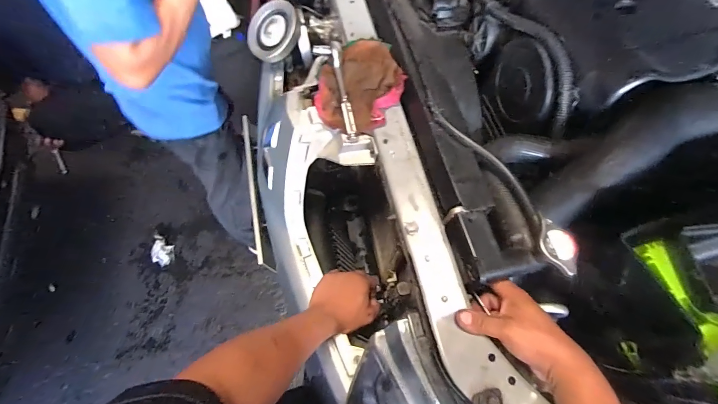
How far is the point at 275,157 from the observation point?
63.5cm

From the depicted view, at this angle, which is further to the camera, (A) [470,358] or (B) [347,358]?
(B) [347,358]

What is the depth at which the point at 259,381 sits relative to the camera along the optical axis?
353mm

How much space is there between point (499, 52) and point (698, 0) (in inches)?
10.56

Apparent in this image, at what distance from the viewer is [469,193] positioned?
17.47 inches

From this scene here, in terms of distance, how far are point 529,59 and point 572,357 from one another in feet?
1.48

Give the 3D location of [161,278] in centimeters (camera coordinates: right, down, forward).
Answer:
(-87.6, 34.0, 147.5)

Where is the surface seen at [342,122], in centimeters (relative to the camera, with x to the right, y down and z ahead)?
(-2.7, -13.1, 54.5)

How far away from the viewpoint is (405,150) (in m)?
0.50

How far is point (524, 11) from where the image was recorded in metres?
0.58

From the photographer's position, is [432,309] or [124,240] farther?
[124,240]

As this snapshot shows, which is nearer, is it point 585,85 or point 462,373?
point 462,373

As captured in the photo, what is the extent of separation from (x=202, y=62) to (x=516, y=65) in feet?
2.29

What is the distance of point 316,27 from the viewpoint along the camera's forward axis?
74.8cm

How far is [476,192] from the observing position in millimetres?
446

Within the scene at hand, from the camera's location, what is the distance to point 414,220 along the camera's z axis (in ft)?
1.50

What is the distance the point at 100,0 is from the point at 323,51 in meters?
0.34

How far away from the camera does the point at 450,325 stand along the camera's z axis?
401 millimetres

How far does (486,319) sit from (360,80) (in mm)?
400

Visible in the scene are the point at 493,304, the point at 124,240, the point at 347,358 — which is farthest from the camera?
the point at 124,240

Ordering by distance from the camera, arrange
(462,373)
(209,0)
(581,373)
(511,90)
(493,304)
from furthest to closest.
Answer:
(209,0) → (511,90) → (493,304) → (462,373) → (581,373)

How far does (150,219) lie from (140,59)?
1307mm

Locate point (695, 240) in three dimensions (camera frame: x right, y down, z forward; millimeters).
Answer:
(368, 42, 363)
